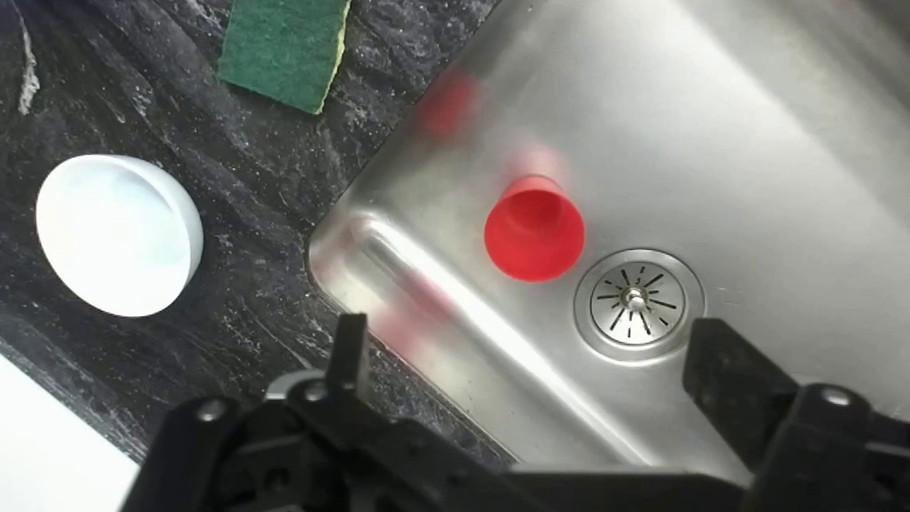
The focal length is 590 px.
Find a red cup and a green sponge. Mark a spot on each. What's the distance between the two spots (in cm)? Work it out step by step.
Red cup: pixel (535, 233), depth ≈ 53.7 cm
Green sponge: pixel (284, 32), depth ≈ 36.4 cm
Offset in the image plane ≈ 22.0 cm
Depth offset = 53.7 - 36.4 = 17.3 cm
Distance = √(offset in the image plane² + depth offset²) = √(22.0² + 17.3²) = 28.0 cm
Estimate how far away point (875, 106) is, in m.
0.445
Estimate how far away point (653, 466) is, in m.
0.584
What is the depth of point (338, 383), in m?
0.120
